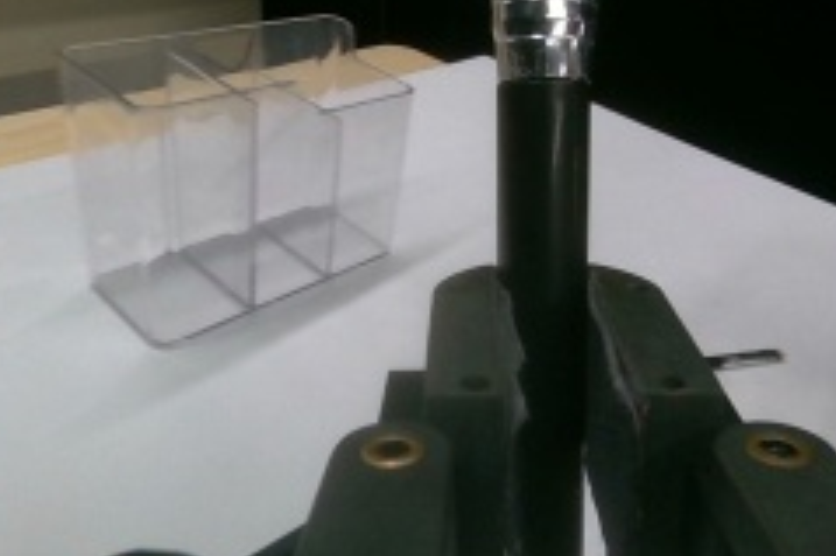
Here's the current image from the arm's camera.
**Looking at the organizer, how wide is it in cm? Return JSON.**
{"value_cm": 13.3}

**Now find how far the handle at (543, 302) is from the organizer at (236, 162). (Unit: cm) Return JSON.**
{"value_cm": 21.6}

